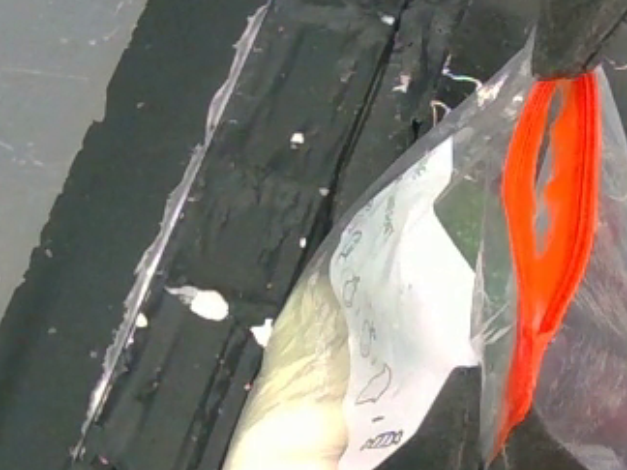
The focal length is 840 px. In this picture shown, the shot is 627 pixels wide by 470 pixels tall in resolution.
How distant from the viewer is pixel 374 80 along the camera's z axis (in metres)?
0.430

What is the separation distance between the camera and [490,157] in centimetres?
17.0

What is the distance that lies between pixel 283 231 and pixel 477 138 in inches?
9.54

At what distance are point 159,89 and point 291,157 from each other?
2.83 inches

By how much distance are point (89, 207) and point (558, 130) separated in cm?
32.6

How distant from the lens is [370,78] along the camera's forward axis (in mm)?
431

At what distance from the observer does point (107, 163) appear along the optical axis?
1.416 ft

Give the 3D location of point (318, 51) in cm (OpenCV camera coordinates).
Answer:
(0.5, -9.2, 43.6)

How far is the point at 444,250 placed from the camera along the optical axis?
6.59 inches

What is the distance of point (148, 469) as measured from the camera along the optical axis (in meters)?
0.398

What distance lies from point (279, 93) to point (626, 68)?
0.574ft

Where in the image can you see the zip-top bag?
(622, 364)

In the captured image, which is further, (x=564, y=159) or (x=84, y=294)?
(x=84, y=294)

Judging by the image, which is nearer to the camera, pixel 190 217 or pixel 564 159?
pixel 564 159

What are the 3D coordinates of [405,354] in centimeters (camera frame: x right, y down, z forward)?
(1.9, 2.4, 16.6)

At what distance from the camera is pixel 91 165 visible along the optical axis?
0.432 m

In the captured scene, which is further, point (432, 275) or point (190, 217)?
point (190, 217)

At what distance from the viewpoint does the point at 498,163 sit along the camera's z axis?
16.7cm

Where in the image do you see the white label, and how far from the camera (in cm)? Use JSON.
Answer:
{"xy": [393, 310], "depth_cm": 17.6}
